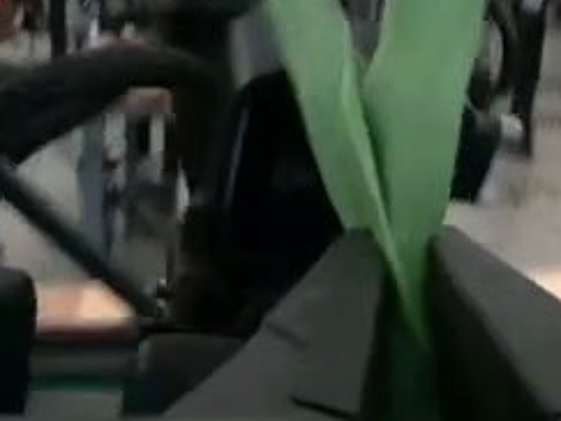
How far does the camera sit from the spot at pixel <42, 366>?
~63.2 cm
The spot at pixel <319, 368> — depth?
~6.6 cm
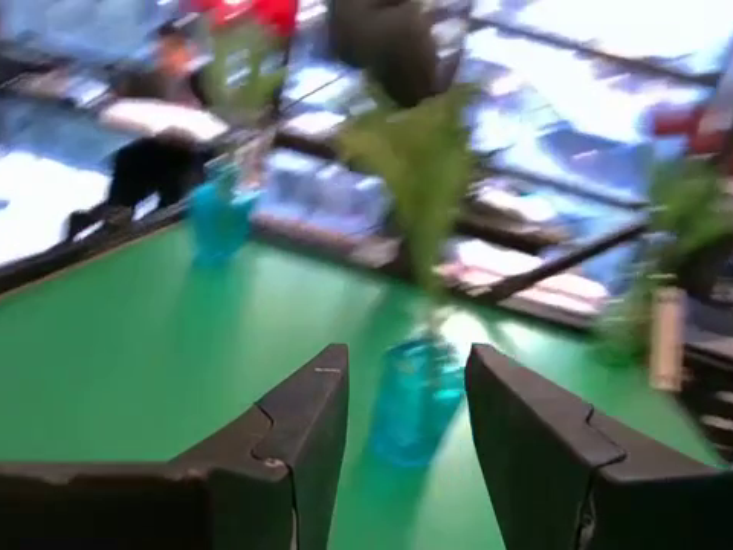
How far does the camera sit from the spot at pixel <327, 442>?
~7.8 cm
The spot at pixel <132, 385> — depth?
~39.5 cm
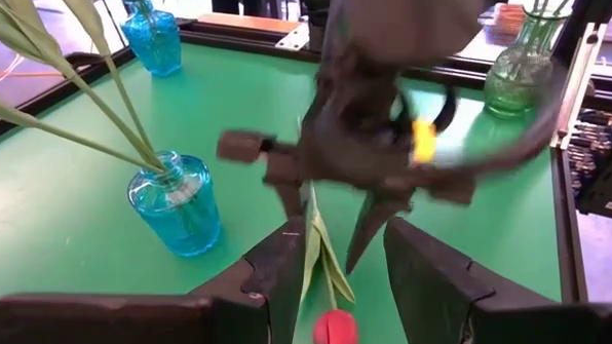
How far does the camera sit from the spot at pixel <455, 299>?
~6.1 cm
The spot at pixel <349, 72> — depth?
~19.7 cm
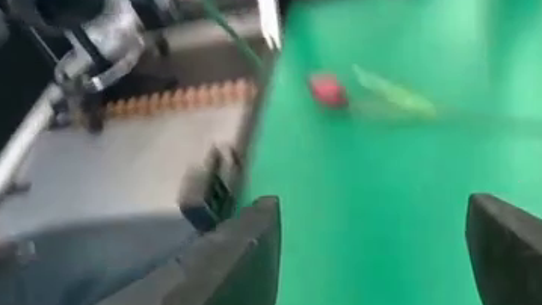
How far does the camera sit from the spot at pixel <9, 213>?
~217.7 cm
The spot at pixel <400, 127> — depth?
~51.8 cm
